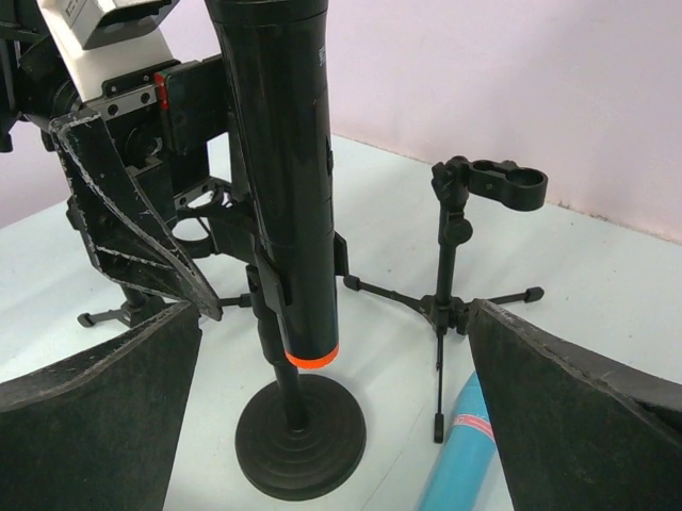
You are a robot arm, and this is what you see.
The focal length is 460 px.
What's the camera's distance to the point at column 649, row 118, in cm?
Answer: Approximately 52.8 cm
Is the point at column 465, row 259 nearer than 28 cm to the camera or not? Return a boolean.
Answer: False
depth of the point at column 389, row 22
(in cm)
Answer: Approximately 68.8 cm
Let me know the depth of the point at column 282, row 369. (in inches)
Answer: Approximately 12.7 in
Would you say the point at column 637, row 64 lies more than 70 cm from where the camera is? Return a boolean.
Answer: False
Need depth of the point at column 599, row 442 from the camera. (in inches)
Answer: Approximately 3.0 in
